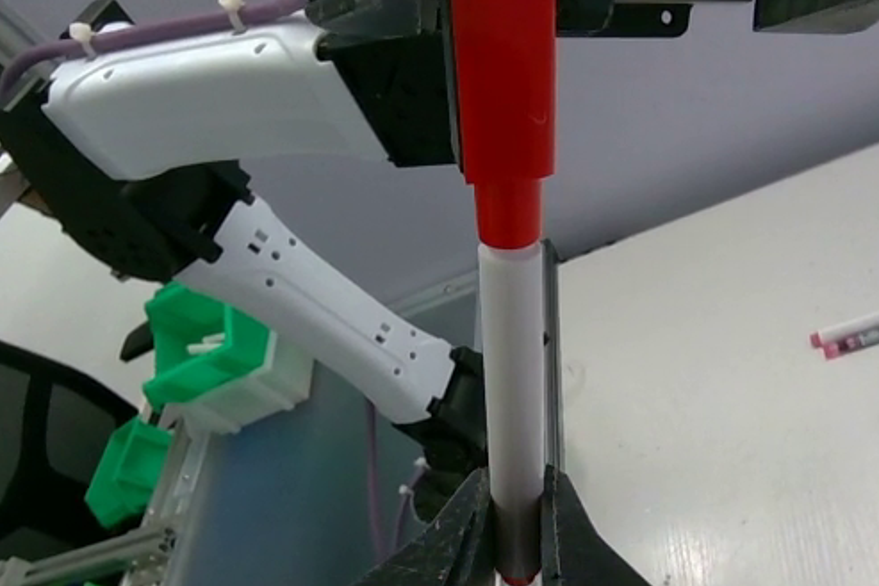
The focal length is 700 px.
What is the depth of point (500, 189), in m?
0.088
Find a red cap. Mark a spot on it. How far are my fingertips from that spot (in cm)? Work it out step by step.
Where the fingertips would meet: at (519, 485), depth ~ 14.9 cm
Red cap: at (501, 11), depth ~ 7.5 cm
Ahead = object depth - fingertip depth = 7.5 - 14.9 = -7.4 cm
Right of the fingertips ~ 0.1 cm
Down from the fingertips ~ -6.0 cm
Total distance = sqrt(ahead**2 + right**2 + down**2) = sqrt((-7.4)**2 + 0.1**2 + (-6.0)**2) = 9.5 cm
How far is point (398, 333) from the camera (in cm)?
51.5
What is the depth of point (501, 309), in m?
0.100
